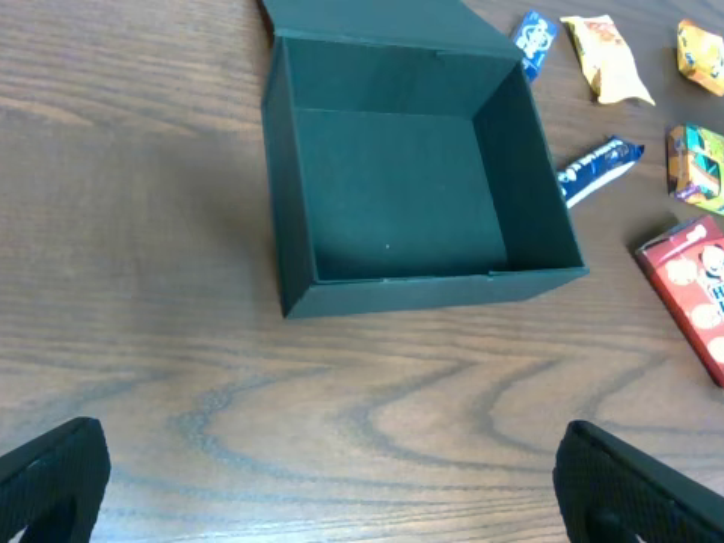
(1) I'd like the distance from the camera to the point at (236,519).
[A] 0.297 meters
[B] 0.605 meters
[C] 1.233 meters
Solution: A
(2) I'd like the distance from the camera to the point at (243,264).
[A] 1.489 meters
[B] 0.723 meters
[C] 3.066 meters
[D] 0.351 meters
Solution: D
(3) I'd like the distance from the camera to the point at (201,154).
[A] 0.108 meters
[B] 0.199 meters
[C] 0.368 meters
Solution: C
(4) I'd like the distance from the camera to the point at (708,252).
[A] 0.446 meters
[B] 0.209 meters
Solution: A
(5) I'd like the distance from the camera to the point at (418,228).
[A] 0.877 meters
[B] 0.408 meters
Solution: B
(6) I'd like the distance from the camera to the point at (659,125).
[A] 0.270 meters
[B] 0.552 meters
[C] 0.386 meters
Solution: B
